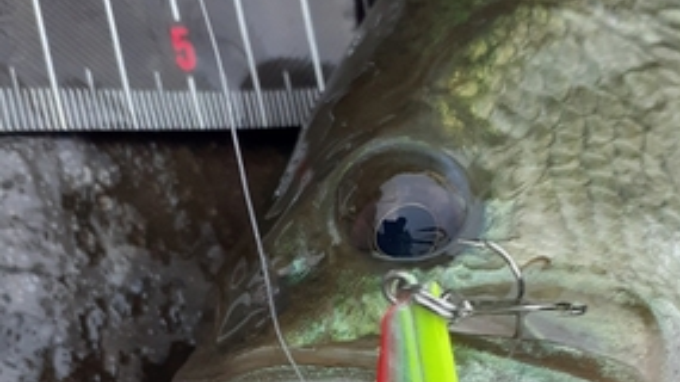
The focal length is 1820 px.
What's the camera's distance to the treble hook at (468,306)? A rough figure will do. Answer: It's 25 cm away.
What's the camera's distance to the point at (497,321)? A rough figure will do. Answer: It's 26 cm away.
What's the camera's distance to the point at (363,96)? A rough figure will do. Answer: It's 29 cm away.
What's the camera's distance to the point at (466,96)? A rough figure will do. Answer: It's 28 cm away.
What's the camera's distance to the point at (34,323)? A rough figure will do. Answer: It's 32 cm away.
